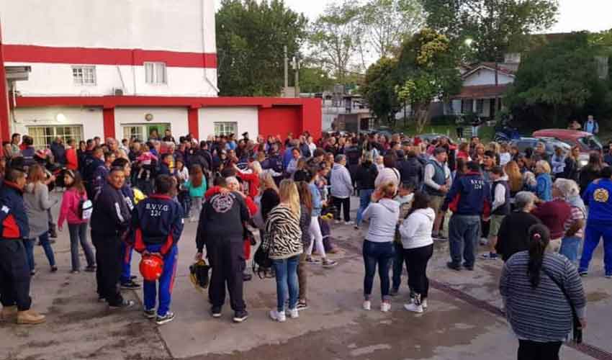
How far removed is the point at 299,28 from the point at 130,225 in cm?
3711

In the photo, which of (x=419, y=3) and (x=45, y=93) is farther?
(x=419, y=3)

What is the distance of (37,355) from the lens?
5.32m

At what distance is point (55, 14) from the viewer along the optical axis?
21578 mm

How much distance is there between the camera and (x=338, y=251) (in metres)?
9.30

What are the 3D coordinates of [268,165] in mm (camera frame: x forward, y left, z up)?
(13039, 948, 352)

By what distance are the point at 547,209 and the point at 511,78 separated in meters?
41.9

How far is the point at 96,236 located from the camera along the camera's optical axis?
6418 millimetres

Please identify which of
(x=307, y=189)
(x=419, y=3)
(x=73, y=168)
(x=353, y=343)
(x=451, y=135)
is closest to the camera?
(x=353, y=343)

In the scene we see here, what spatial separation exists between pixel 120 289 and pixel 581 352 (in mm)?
5733

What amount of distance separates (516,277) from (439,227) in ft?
21.1

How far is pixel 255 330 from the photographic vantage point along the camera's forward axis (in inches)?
235

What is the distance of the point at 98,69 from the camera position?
22.8 meters

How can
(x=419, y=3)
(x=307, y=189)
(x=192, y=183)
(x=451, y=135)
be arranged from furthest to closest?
(x=419, y=3) > (x=451, y=135) > (x=192, y=183) > (x=307, y=189)

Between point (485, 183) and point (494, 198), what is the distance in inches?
20.1

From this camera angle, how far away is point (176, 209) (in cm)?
587

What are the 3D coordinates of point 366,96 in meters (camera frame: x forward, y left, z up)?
(40.38, -4.73, 6.52)

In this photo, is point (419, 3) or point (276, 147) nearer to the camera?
point (276, 147)

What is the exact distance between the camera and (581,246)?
9.67 m

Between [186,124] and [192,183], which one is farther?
[186,124]

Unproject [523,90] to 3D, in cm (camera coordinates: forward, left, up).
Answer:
(3284, -1376, 566)

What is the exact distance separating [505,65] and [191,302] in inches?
1885

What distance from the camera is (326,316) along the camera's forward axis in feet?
21.0
